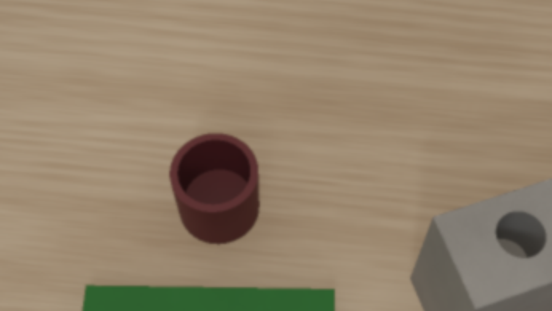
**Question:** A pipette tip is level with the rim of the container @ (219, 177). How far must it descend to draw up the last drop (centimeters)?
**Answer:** 2.9

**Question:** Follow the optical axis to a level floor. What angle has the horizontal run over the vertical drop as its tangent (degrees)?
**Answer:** 28

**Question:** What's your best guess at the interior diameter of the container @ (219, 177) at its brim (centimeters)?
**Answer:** 3.2

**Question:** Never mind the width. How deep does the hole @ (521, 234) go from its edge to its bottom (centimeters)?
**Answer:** 2.8

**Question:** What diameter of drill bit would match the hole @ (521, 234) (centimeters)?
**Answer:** 2.0

